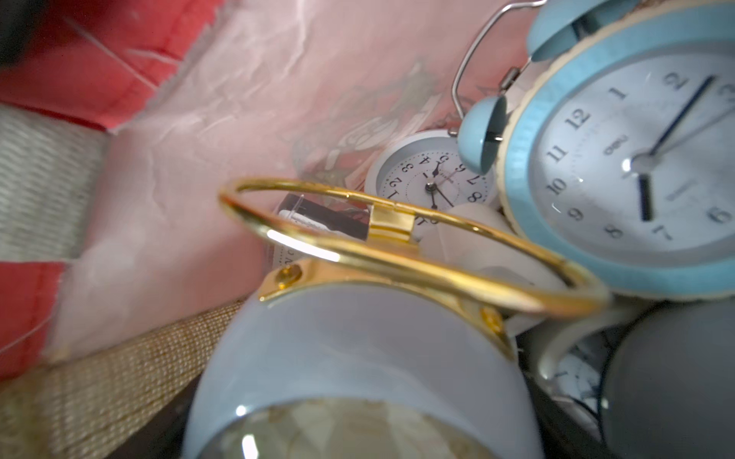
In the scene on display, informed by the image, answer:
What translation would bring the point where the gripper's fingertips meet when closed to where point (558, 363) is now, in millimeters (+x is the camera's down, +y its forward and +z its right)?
(4, 9, 80)

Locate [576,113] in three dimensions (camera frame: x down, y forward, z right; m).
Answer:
(-0.033, 0.085, 0.072)

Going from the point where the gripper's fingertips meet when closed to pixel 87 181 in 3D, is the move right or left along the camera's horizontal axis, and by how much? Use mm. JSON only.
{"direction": "left", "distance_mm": 75}

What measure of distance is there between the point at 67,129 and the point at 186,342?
81 millimetres

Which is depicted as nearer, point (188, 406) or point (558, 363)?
point (188, 406)

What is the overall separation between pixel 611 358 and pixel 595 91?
8.7cm

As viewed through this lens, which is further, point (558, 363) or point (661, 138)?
point (558, 363)

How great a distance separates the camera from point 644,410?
0.077 meters

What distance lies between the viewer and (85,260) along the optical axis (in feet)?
0.266

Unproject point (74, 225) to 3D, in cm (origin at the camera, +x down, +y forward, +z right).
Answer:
(0.2, 7.2, -8.0)

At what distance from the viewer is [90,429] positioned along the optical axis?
79mm

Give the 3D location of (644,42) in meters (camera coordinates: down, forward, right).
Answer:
(-0.046, 0.071, 0.080)

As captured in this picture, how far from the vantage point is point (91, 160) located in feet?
0.228

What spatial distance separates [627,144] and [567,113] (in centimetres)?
1.9

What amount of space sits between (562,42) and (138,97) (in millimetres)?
135

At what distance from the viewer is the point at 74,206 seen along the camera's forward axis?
7.1cm

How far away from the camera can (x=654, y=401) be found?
0.247ft

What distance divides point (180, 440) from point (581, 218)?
0.136 metres

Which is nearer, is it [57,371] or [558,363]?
[57,371]

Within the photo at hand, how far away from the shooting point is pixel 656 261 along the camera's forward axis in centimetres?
7.9

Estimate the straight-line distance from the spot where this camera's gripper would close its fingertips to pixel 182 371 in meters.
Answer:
0.070

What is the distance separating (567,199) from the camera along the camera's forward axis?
0.304 feet

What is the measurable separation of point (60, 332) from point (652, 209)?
0.632 ft

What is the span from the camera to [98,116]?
0.067 m
